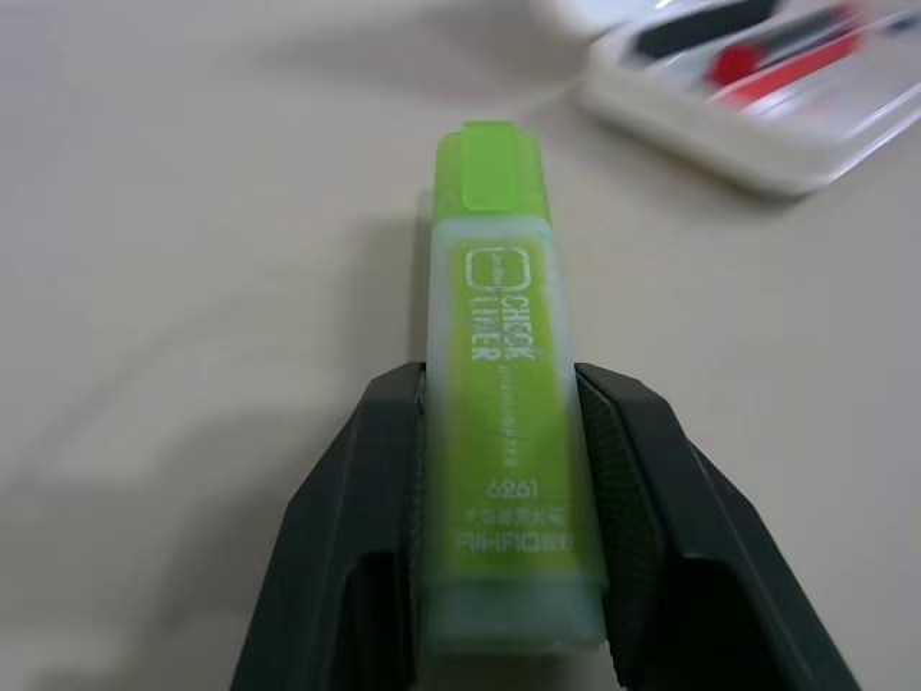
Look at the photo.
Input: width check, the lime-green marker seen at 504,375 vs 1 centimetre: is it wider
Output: Yes
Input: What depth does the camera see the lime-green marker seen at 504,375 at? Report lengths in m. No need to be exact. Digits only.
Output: 0.09
